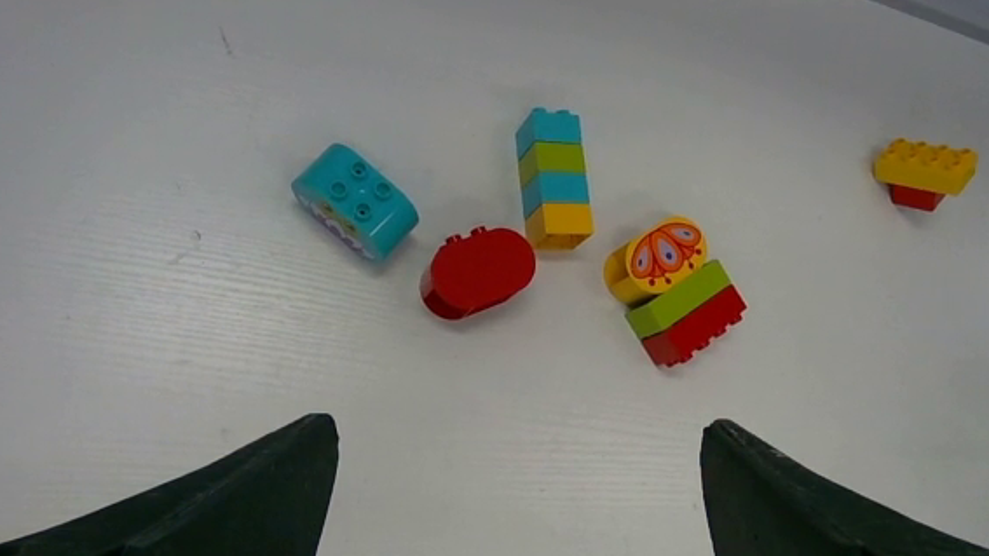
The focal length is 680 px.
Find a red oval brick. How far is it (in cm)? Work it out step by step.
Location: (480, 272)
Opposite edges: (420, 292), (530, 247)
Span in pixels = √((530 − 420)² + (292 − 247)²) = 119 px
Real span ≈ 6.7 cm
Distance from the camera = focal length × real span ÷ span in pixels = 680 × 6.7 ÷ 119 = 38.3 cm
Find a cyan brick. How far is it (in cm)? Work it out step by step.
Location: (356, 199)
Opposite edges: (311, 163), (400, 241)
Span in pixels = √((400 − 311)² + (241 − 163)²) = 118 px
Real span ≈ 6.0 cm
Distance from the camera = focal length × real span ÷ span in pixels = 680 × 6.0 ÷ 118 = 34.6 cm
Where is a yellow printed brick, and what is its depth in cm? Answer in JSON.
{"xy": [663, 253], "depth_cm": 42.3}
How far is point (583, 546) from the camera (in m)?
0.404
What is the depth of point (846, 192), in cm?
53.0
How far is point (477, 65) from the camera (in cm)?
43.3
